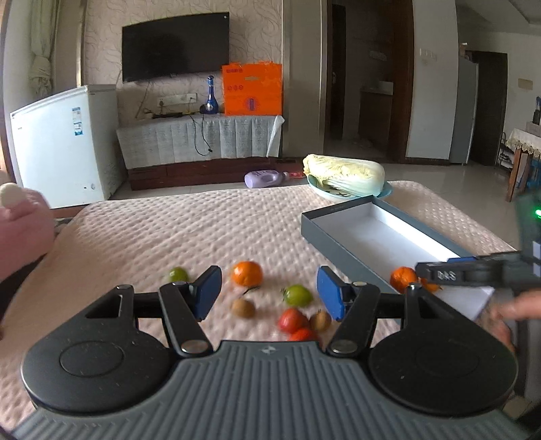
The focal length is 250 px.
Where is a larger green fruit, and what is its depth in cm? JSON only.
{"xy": [298, 295], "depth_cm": 28.3}
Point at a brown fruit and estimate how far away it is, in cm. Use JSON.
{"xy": [242, 308], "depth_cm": 26.8}
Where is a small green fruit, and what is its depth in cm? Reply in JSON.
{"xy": [178, 274], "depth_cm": 31.0}
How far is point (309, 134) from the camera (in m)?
2.240
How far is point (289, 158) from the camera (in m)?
2.257
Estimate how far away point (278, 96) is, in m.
1.654
